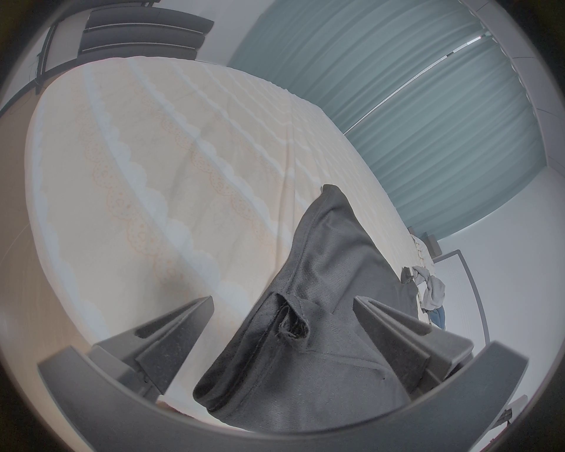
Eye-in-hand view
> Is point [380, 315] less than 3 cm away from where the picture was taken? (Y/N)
N
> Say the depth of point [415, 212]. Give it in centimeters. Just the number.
140.4
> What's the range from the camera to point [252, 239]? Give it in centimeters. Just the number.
12.8
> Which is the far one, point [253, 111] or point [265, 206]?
point [253, 111]
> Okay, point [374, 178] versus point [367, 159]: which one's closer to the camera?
point [374, 178]
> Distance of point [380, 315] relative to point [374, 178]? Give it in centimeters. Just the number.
111.8
